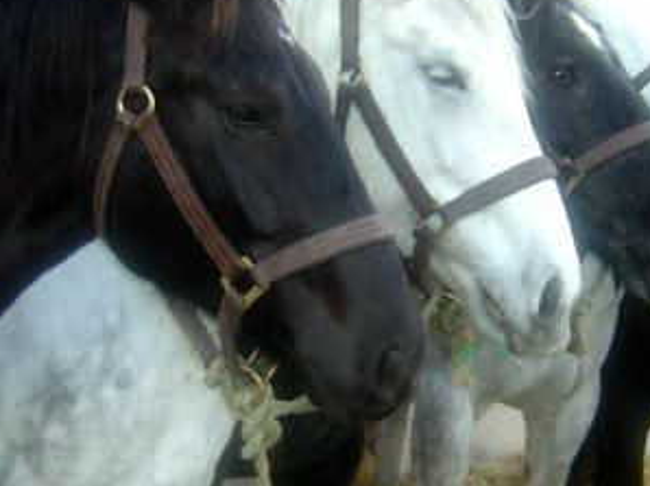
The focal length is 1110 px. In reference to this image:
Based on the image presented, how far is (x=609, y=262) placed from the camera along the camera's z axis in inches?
125

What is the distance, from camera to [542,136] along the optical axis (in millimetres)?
3082

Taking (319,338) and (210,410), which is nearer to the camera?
(319,338)

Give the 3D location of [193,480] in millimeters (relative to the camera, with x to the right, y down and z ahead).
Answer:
(-264, 479, 2270)

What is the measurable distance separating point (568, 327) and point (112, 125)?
42.6 inches

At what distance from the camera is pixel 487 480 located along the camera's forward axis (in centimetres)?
542

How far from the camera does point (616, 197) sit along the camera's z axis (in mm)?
3010

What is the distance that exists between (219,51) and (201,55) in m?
0.03

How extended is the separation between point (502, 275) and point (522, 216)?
13cm

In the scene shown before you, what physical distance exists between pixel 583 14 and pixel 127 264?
6.37 ft

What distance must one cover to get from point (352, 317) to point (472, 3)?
1002mm

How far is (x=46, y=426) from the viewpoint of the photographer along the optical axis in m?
2.17

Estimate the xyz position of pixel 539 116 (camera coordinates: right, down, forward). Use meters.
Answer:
(0.60, -0.35, 3.08)

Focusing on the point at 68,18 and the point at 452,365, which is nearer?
the point at 68,18

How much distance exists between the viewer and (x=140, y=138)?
5.92ft

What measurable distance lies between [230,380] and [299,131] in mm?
524

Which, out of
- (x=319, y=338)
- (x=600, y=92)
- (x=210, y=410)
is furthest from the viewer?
(x=600, y=92)

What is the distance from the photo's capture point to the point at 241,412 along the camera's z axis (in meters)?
2.12

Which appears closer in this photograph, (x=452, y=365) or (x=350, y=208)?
(x=350, y=208)

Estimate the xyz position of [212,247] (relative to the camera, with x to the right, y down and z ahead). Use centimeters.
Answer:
(-18, 1, 182)

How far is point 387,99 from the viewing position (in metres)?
2.45

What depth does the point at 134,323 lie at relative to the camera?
2.22 m

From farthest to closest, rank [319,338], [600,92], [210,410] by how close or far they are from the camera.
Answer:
[600,92]
[210,410]
[319,338]
